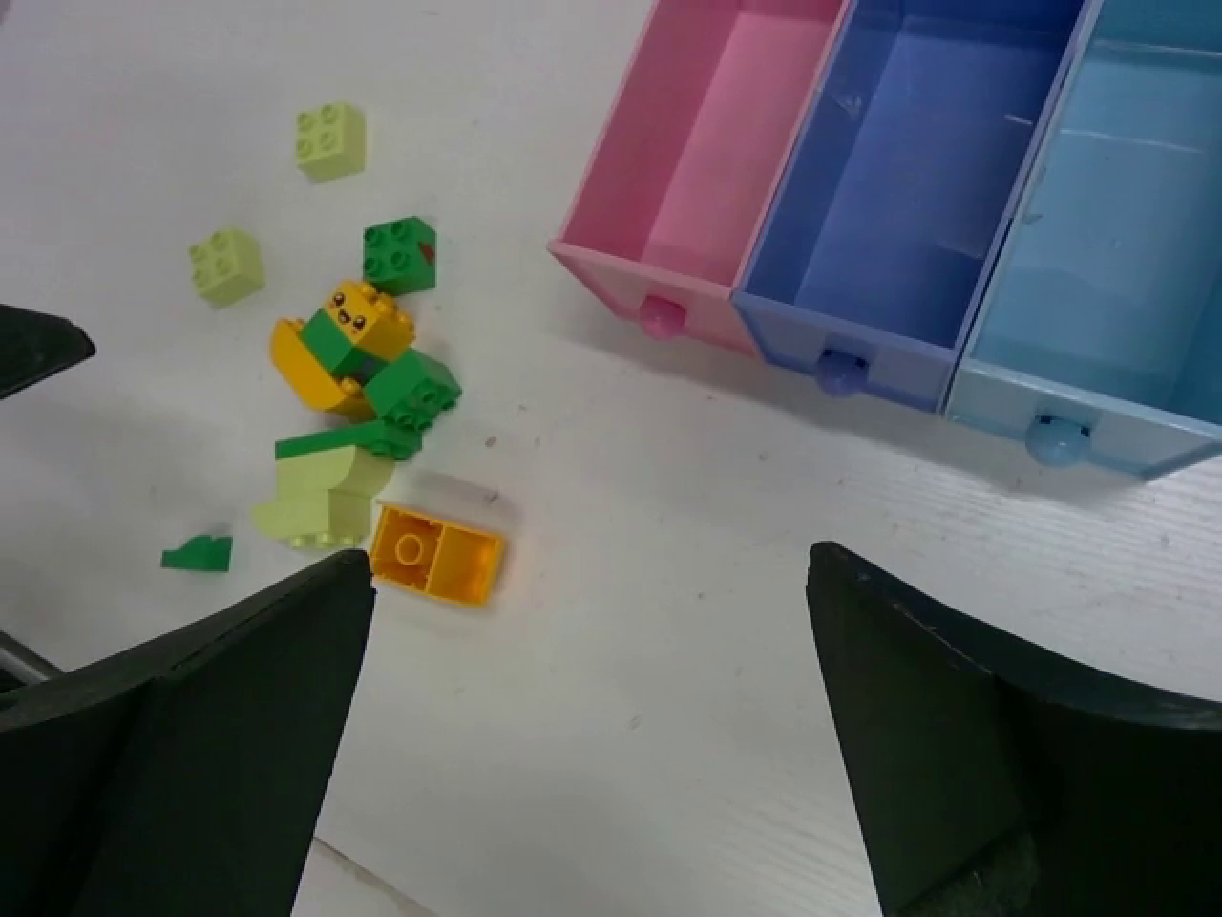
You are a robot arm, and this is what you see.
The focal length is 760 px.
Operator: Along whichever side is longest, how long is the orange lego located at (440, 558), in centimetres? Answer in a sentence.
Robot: A ruler laid along the orange lego located at (440, 558) would read about 5.3 centimeters.
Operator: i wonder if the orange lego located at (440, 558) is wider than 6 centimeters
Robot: No
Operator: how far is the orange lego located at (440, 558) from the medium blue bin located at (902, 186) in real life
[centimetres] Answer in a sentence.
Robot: As the crow flies, the medium blue bin located at (902, 186) to the orange lego located at (440, 558) is 24.7 centimeters.
